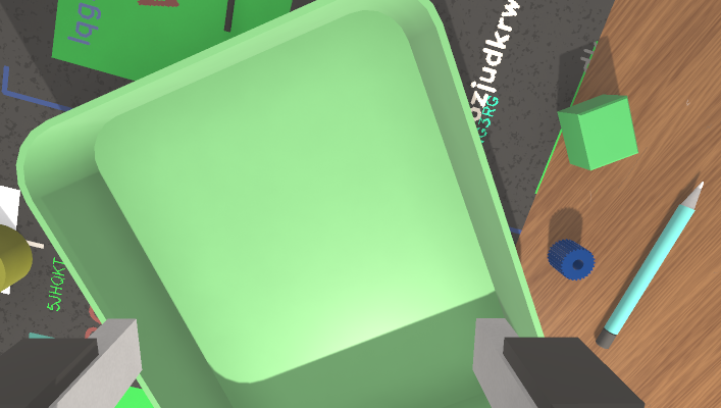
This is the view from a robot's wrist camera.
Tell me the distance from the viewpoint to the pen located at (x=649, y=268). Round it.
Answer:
In this image, the depth of the pen located at (x=649, y=268) is roughly 33 cm.
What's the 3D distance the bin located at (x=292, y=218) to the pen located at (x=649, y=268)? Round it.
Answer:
The bin located at (x=292, y=218) and the pen located at (x=649, y=268) are 24 cm apart.
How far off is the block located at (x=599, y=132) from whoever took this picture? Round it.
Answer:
The block located at (x=599, y=132) sits 28 cm from the camera.
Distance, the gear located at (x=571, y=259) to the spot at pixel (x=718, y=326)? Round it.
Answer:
distance from the gear located at (x=571, y=259) to the spot at pixel (x=718, y=326) is roughly 14 cm
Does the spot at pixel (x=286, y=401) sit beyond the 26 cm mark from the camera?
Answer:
yes
